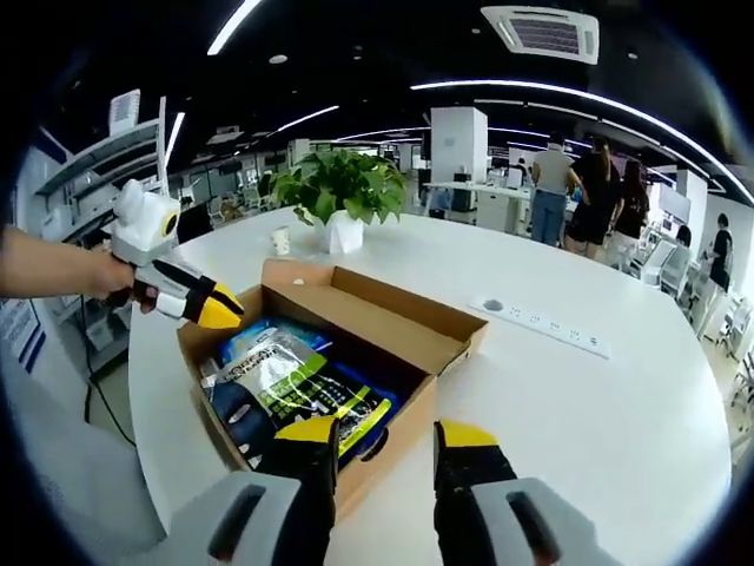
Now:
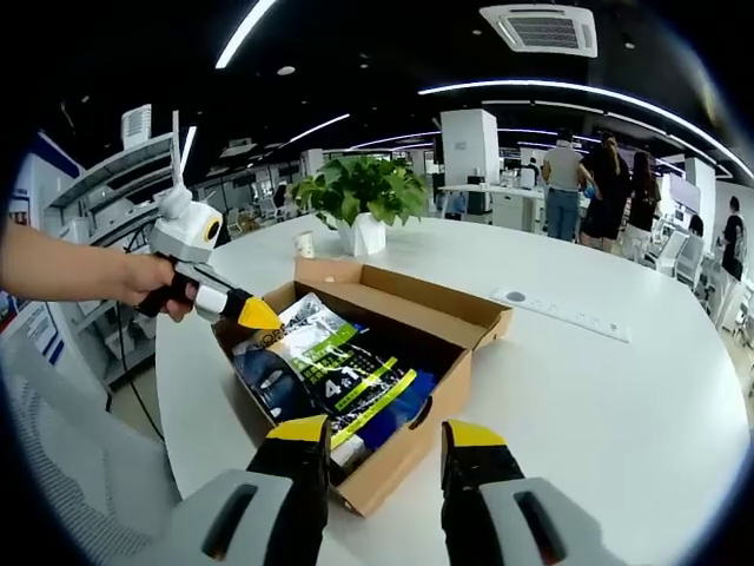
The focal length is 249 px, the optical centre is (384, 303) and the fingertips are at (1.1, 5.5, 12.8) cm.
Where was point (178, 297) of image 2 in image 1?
[141, 297]
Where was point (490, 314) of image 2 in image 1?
[464, 327]
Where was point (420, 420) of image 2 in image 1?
[375, 451]
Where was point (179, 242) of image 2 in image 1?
[135, 248]
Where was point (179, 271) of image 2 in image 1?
[137, 278]
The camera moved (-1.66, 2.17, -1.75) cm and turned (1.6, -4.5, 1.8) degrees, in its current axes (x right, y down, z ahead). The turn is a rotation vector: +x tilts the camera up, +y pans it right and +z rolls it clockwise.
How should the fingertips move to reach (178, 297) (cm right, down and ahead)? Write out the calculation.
Same point in image 1: (141, 297)
Lens distortion: too large to triangulate
Depth by eye ≈ 19.9 cm
Right of the camera ≈ -22.0 cm
Down from the camera ≈ -0.6 cm
Offset = (right, down, depth) − fingertips = (-22.0, -0.6, 19.9) − (1.1, 5.5, 12.8) = (-23.1, -6.1, 7.1) cm
Between the fingers? no
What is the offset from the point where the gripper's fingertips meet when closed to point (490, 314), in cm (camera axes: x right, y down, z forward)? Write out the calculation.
Same point in image 1: (464, 327)
Lens distortion: small
With the camera's turn undone = (464, 327) rotated by (-1.6, 4.5, -1.8) degrees = (487, 332)
Parallax in y = 332 − 314 = 18 px
Pixels from centre = 332 − 303 = 29 px
Depth = (focal length × move down − pixels from centre × move ahead) / parallax = (249 × 2.17 − 29 × (-1.75)) / 18 = (540.33 − (-50.75)) / 18 = 591.08 / 18 = 32.8 cm
Right of the camera ≈ 14.9 cm
Down from the camera ≈ 1.5 cm
Offset = (right, down, depth) − fingertips = (14.9, 1.5, 32.8) − (1.1, 5.5, 12.8) = (13.8, -4.0, 20.0) cm
Between the fingers? no
